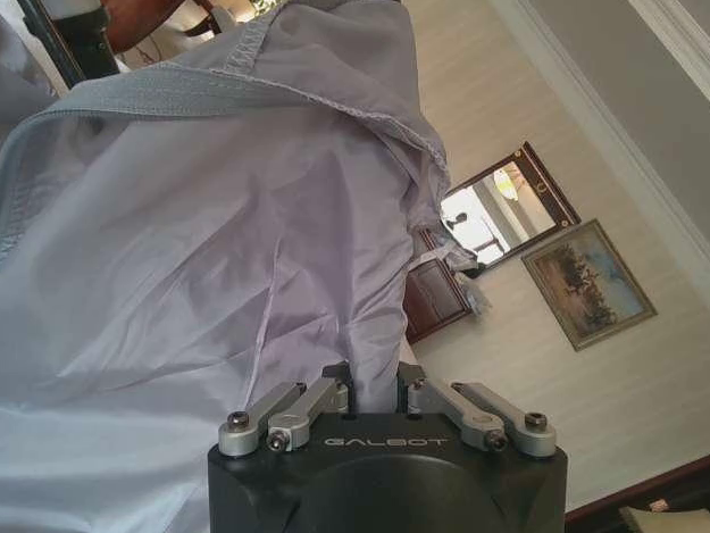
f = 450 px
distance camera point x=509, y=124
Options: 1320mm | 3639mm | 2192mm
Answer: 3639mm
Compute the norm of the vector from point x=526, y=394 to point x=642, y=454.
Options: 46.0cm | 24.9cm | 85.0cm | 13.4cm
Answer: 85.0cm
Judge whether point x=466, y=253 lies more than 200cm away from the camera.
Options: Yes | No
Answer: Yes
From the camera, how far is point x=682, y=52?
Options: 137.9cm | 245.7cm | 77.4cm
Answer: 245.7cm
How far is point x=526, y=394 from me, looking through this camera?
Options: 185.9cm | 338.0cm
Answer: 338.0cm
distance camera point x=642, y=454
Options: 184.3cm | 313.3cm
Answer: 313.3cm
